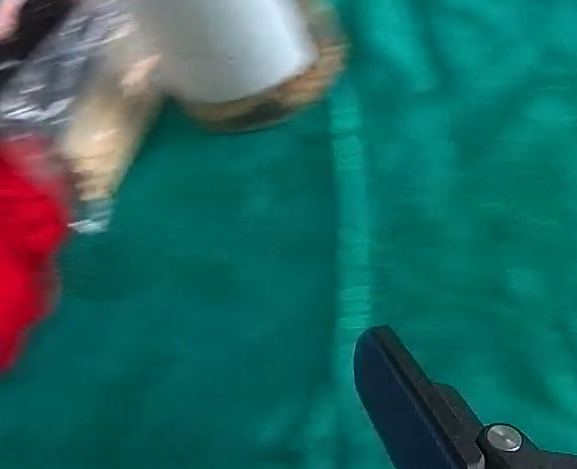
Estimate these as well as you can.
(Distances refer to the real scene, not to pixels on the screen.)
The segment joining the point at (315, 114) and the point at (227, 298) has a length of 4 inches.
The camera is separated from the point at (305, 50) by 8 inches.
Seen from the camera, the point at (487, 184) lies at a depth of 7 inches.
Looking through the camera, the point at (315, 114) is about 9 inches away.
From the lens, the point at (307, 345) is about 6 inches away.
